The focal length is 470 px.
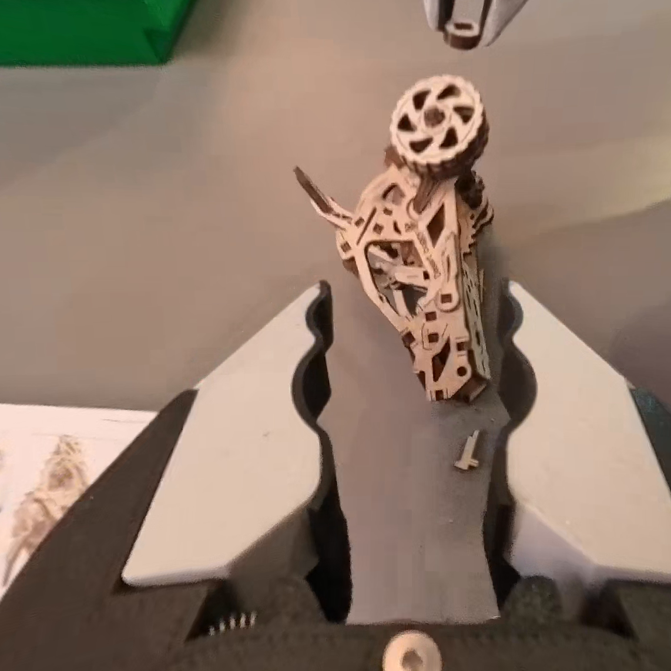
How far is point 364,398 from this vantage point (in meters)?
0.205

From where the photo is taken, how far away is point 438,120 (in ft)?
0.511

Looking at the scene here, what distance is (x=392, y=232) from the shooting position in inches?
7.07

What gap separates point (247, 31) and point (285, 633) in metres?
0.376

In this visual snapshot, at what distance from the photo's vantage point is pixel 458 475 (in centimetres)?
18.2

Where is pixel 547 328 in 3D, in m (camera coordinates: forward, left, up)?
(0.103, -0.050, 0.002)

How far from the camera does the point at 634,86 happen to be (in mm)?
247

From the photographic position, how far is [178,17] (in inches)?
13.72

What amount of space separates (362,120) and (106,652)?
10.92 inches

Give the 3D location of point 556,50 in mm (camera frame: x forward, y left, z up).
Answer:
(272, -140, 178)

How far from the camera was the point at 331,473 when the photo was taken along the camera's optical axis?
0.080m

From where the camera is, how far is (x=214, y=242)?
0.857 feet

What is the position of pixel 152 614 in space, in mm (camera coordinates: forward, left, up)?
(62, 21, -34)

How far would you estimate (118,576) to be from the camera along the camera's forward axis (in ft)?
0.220
